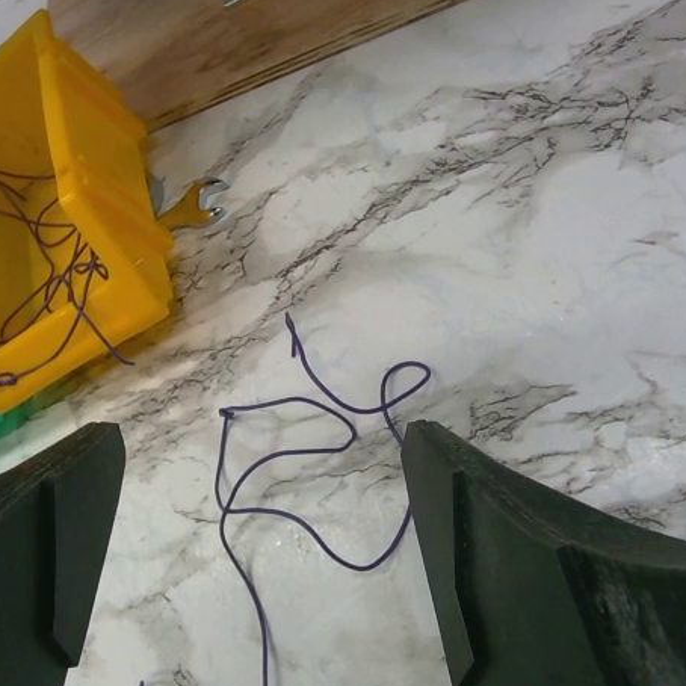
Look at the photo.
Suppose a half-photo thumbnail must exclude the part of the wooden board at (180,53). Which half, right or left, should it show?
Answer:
right
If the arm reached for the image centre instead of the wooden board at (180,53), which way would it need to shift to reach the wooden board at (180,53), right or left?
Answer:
left
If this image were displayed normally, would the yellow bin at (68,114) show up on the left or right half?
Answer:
left
